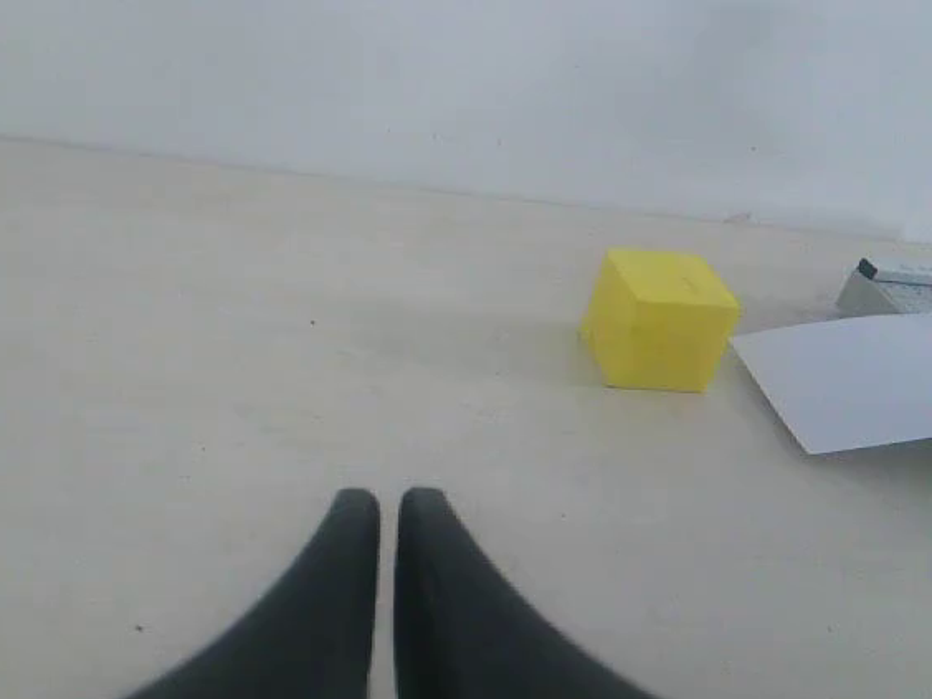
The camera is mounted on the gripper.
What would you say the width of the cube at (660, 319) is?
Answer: 9.1 cm.
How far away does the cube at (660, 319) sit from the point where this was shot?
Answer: 45.2 cm.
